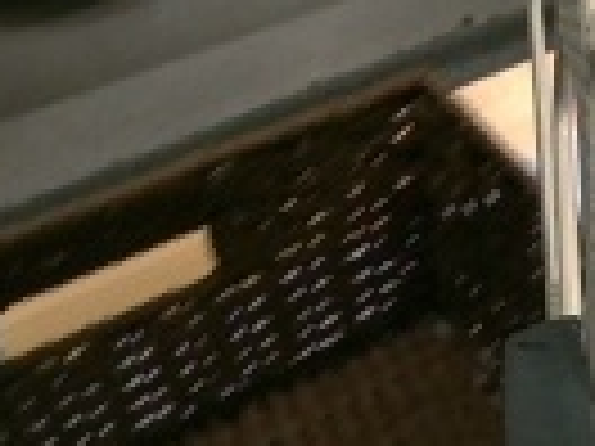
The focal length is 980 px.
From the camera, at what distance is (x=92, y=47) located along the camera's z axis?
5.891ft

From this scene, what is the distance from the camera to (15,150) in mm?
1604

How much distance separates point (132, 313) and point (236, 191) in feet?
0.184

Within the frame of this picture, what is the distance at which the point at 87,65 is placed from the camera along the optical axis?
1758 millimetres

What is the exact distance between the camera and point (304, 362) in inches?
16.01

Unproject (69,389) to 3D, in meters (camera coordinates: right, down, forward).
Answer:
(-0.078, 0.059, 0.362)

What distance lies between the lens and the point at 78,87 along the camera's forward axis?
170.8 centimetres

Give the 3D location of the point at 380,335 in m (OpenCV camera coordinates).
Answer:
(0.036, 0.048, 0.417)

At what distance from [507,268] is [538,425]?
0.266 metres

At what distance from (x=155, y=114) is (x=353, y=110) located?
51.24 inches

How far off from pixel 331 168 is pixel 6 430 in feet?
0.474

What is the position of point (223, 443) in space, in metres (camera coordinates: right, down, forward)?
(-0.028, 0.086, 0.387)

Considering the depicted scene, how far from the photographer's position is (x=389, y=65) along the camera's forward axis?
65.42 inches

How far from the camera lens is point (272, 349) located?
397mm

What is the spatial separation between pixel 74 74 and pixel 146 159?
276 mm

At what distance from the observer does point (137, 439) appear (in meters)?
0.388

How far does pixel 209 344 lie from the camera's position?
381 millimetres
